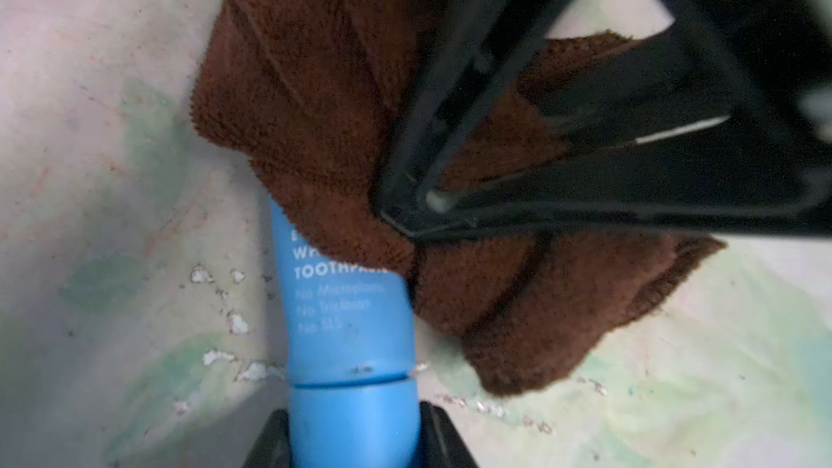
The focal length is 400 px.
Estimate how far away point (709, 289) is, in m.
0.115
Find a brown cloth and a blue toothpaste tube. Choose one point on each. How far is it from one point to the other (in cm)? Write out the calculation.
Brown cloth: pixel (323, 50), depth ≈ 7.9 cm
Blue toothpaste tube: pixel (340, 298), depth ≈ 8.2 cm
Offset across the image ≈ 4.7 cm
Depth offset = 8.2 - 7.9 = 0.3 cm
Distance = sqrt(offset across the image^2 + depth offset^2) = sqrt(4.7^2 + 0.3^2) = 4.7 cm
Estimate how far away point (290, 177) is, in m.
0.084
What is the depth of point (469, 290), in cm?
8.6
